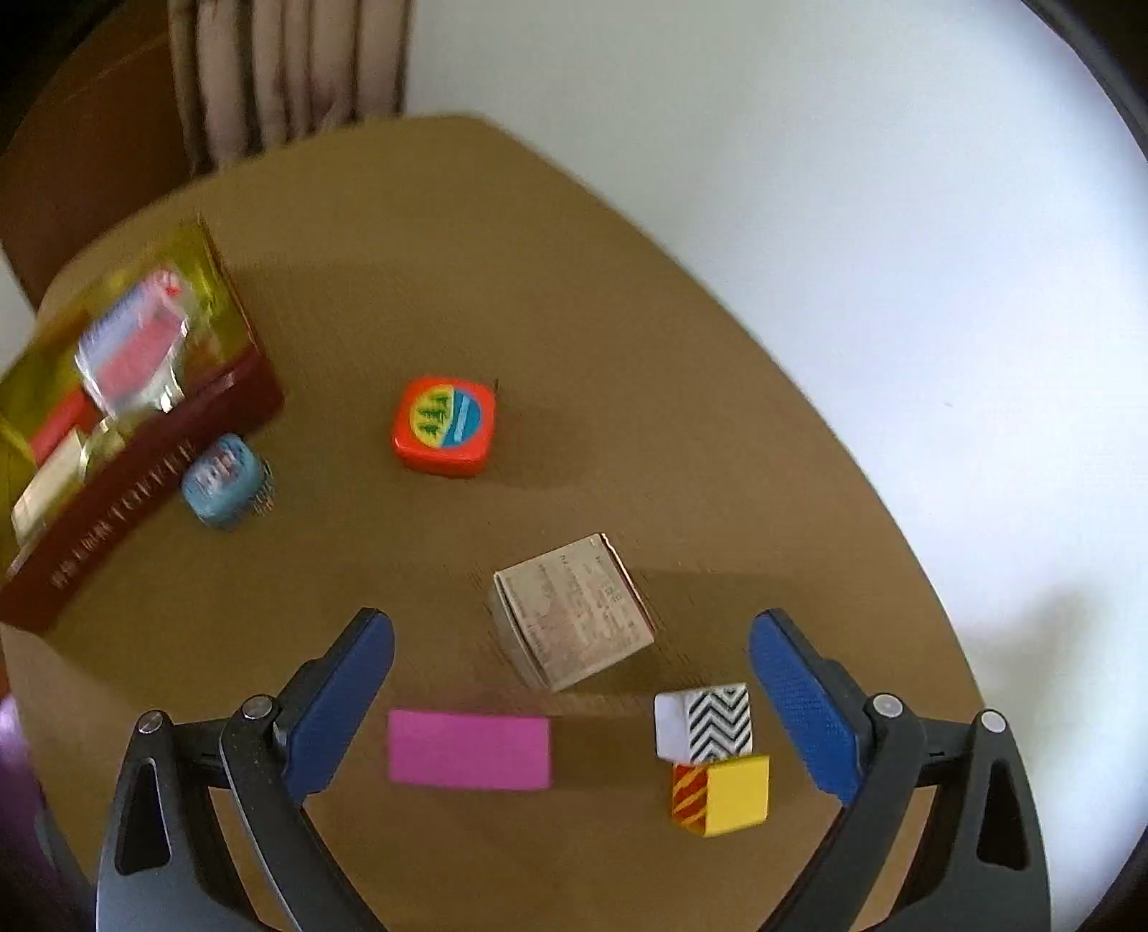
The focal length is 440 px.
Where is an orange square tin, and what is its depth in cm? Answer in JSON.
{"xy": [445, 427], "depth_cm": 19.7}
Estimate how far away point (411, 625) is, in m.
0.172
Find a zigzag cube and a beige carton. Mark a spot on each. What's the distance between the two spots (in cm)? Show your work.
Zigzag cube: pixel (707, 721), depth ≈ 15.2 cm
Beige carton: pixel (575, 610), depth ≈ 14.5 cm
Difference in the image plane ≈ 7.4 cm
Depth difference = 15.2 - 14.5 = 0.7 cm
Straight-line distance = sqrt(difference in the image plane^2 + depth difference^2) = sqrt(7.4^2 + 0.7^2) = 7.4 cm
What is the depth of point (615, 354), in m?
0.262
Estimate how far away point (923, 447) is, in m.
0.210
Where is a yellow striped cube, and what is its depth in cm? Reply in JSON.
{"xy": [722, 793], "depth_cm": 13.6}
